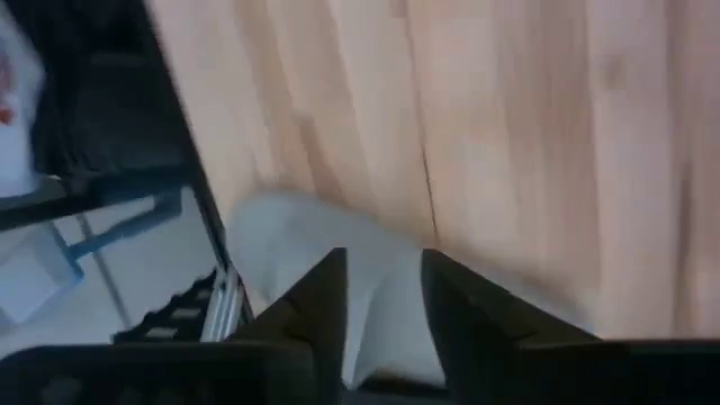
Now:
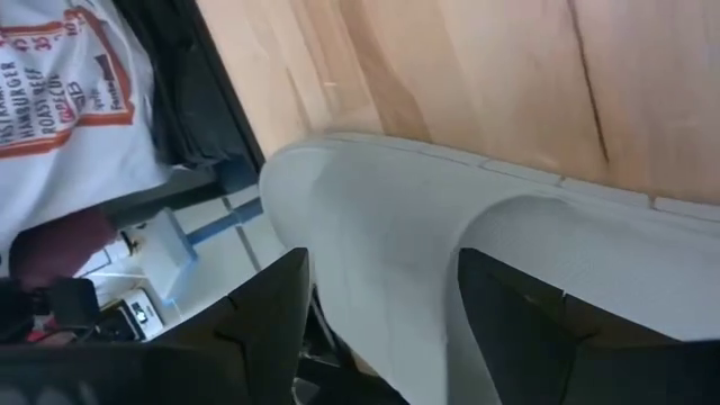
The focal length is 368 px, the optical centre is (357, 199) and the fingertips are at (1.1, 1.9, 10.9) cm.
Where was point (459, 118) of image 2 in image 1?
[364, 195]
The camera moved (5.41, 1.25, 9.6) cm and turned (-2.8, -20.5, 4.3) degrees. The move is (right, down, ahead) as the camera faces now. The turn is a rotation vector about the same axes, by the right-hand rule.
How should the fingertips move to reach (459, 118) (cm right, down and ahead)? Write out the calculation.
In image 1: (364, 195)
Lens distortion: small
Without the rotation = (364, 195) rotated by (2.8, 20.5, -4.3) degrees = (502, 170)
Disparity in y = 170 − 118 = 52 px
Pixels from centre = 170 − 199 = -29 px
Depth = (focal length × move down − pixels from centre × move ahead) ÷ disparity = (368 × 1.25 − (-29) × 9.6) ÷ 52 = (460 − (-278.4)) ÷ 52 = 738.4 ÷ 52 = 14.2 cm
Right of the camera = (x − centre x) × depth ÷ focal length = (459 − 357) × 14.2 ÷ 368 = 3.9 cm
Down from the camera = (y − centre y) × depth ÷ focal length = (118 − 199) × 14.2 ÷ 368 = -3.1 cm
Offset = (right, down, depth) − fingertips = (3.9, -3.1, 14.2) − (1.1, 1.9, 10.9) = (2.8, -5.0, 3.3) cm
Would closing now pinch that exact spot? no
